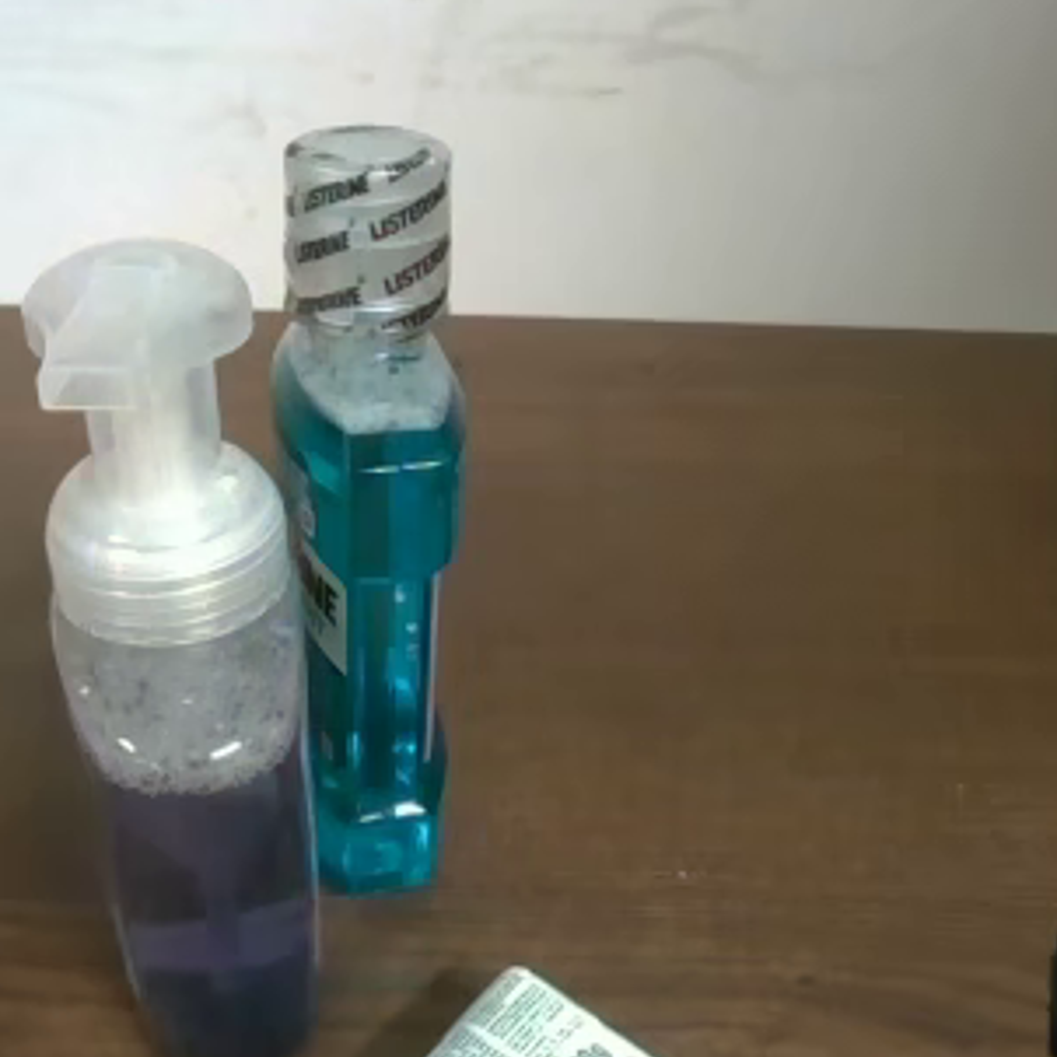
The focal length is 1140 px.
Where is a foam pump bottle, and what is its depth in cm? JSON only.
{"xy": [169, 558], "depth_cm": 18.2}
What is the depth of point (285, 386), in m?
0.227
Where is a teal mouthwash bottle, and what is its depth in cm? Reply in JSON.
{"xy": [365, 372], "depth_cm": 21.5}
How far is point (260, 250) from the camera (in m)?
0.585
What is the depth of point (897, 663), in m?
0.371
